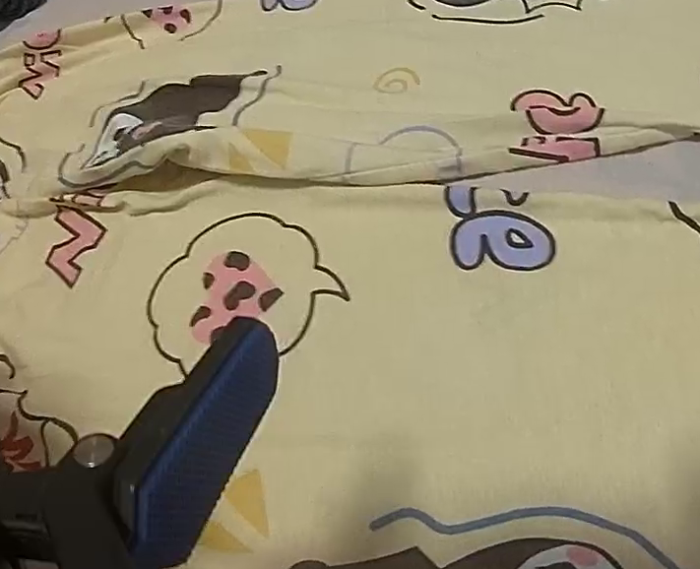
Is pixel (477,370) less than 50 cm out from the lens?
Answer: Yes
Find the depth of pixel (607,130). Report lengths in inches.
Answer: That's 9.9 in.
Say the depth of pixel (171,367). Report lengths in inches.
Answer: Around 9.5 in.
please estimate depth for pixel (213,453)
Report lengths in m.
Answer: Around 0.097 m.
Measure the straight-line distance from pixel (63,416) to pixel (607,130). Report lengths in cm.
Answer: Roughly 27.6 cm.
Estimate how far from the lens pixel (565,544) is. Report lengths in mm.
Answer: 166 mm, roughly.
